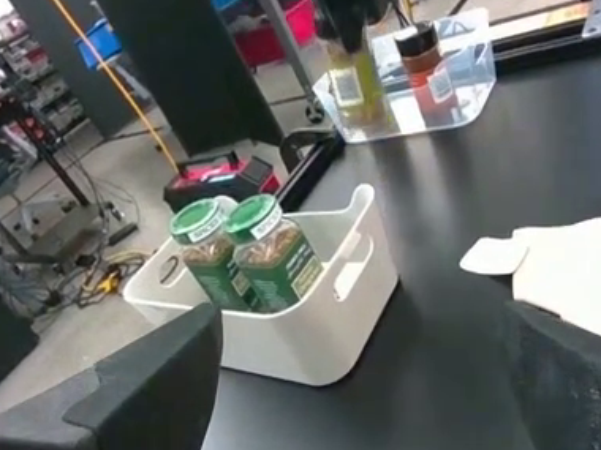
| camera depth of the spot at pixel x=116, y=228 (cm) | 326 |
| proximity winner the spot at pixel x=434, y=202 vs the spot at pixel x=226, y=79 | spot at pixel x=434, y=202 |
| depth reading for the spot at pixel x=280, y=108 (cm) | 358 |
